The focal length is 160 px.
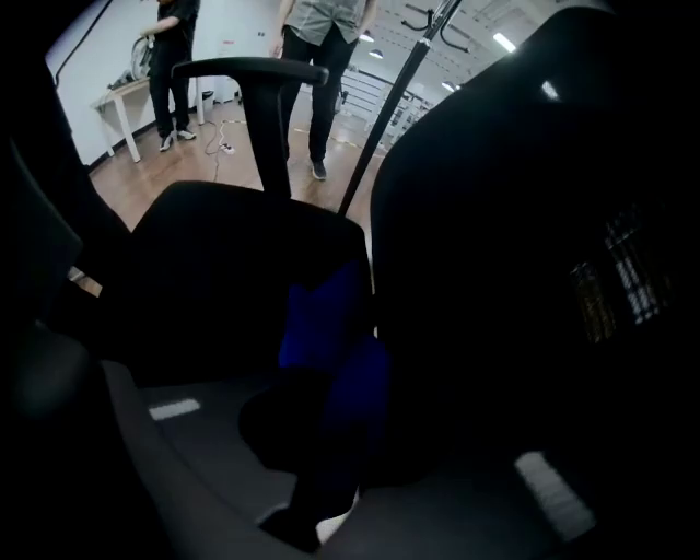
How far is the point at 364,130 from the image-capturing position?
2.216 m

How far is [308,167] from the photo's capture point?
48.81 inches

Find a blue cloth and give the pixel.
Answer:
[327, 327]

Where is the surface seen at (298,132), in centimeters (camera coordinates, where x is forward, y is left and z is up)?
(150.5, 62.0, 166.5)

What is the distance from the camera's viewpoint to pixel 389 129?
288.9 cm

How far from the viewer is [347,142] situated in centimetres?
174.7

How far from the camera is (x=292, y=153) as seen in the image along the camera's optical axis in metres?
1.276

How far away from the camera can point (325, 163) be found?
135.4 centimetres

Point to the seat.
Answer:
(218, 253)

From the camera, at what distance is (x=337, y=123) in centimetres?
207.4

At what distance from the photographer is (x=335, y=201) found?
3.734ft
